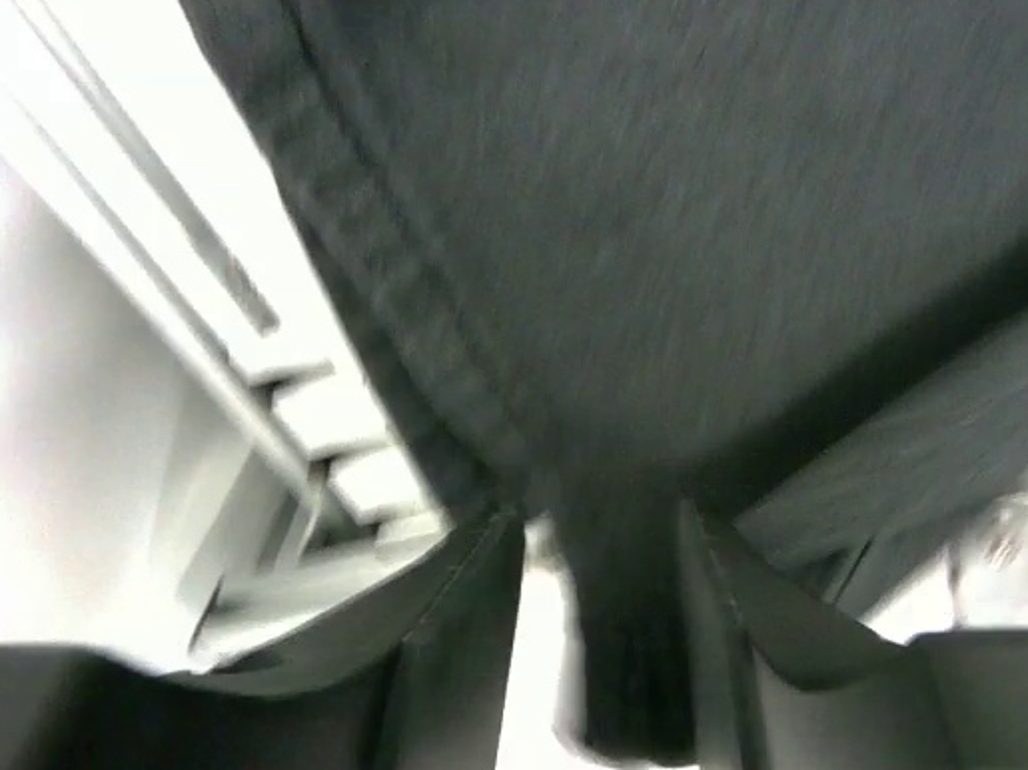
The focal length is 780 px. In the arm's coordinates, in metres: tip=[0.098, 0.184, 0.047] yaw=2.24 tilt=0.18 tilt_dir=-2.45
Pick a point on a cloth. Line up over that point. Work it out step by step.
Cloth: pixel (785, 180)
Going straight down, the gripper lands at: (604, 417)
Gap right in the picture ≈ 0.035 m
Gap up in the picture ≈ 0.050 m
Picture right, in the arm's axes = (cos(yaw), sin(yaw)) = (cos(2.24), sin(2.24)) = (-0.620, 0.784)
Picture up, in the arm's axes = (-sin(yaw), cos(yaw)) = (-0.784, -0.620)
Move = gap right × picture right + gap up × picture up = 0.035 × (-0.620, 0.784) + 0.050 × (-0.784, -0.620) = (-0.061, -0.004) m
Target = tip + move = (0.098, 0.184) + (-0.061, -0.004) = (0.037, 0.180) m
Distance to move = √((-0.061)² + (-0.004)²) = 0.061 m
Lined up before moving (within 0.02 m)? 0.061 ≥ 0.02, so no
